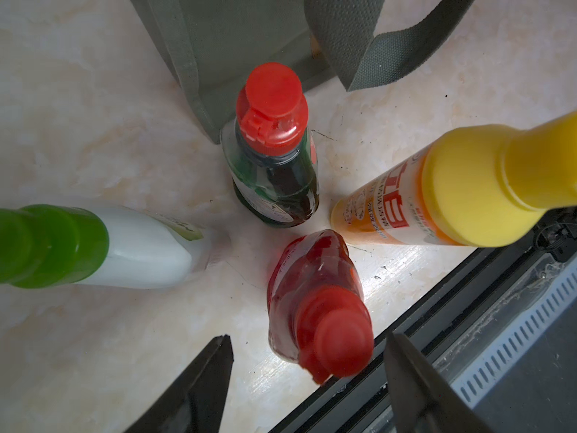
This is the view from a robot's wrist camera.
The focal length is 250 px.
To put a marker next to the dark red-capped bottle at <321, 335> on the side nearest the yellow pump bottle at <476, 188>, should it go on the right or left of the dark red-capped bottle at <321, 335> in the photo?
right

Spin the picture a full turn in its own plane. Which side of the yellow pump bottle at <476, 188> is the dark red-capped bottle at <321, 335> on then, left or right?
left

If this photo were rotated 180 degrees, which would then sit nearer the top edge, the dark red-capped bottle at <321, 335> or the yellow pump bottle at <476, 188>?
the dark red-capped bottle

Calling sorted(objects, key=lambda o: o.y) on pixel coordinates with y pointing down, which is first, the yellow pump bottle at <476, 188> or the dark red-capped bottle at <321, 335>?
the yellow pump bottle

